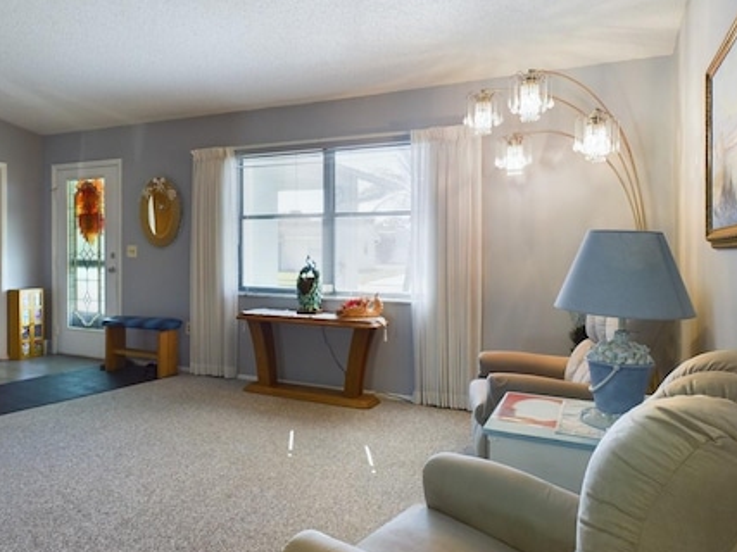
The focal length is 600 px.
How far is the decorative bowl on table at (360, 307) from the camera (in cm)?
451.6
